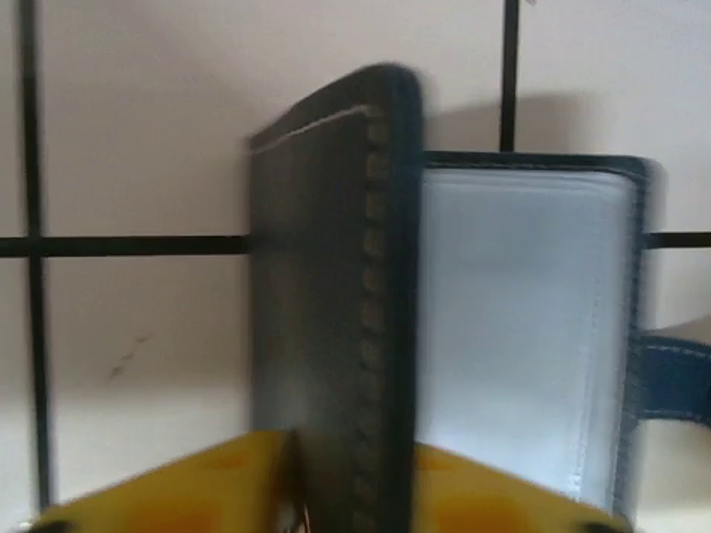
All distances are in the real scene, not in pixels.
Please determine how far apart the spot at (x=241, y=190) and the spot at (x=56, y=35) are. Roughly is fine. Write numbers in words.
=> five centimetres
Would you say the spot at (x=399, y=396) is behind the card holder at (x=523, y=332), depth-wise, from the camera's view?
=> no
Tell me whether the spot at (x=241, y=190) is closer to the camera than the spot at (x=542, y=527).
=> no
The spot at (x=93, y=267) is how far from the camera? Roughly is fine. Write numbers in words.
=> eleven centimetres
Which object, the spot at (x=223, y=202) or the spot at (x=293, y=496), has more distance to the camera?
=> the spot at (x=223, y=202)
